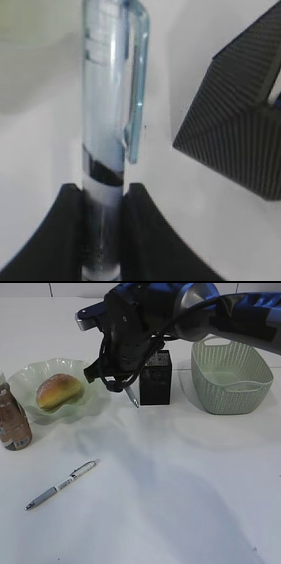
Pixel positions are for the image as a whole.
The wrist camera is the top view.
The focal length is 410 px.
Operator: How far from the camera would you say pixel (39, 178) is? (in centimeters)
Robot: about 23.7 centimeters
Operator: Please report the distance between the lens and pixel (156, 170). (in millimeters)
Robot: about 256 millimeters
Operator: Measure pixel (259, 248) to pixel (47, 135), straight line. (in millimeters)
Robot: about 147 millimeters
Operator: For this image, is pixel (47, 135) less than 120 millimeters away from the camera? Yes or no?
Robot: no
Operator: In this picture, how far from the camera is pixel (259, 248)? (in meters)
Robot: about 0.266 meters
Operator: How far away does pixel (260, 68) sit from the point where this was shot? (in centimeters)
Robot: about 17.8 centimeters
